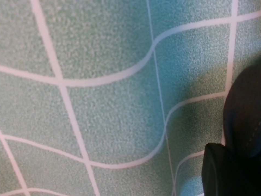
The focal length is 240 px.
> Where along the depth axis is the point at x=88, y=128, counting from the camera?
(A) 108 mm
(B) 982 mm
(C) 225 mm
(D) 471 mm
A
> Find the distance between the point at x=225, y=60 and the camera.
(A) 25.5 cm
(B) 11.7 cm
B
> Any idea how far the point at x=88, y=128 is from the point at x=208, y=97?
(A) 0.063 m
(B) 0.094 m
A
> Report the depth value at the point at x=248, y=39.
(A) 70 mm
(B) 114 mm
B
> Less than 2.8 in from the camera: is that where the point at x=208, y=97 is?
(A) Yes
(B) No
B
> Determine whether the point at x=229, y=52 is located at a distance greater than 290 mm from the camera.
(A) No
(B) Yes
A
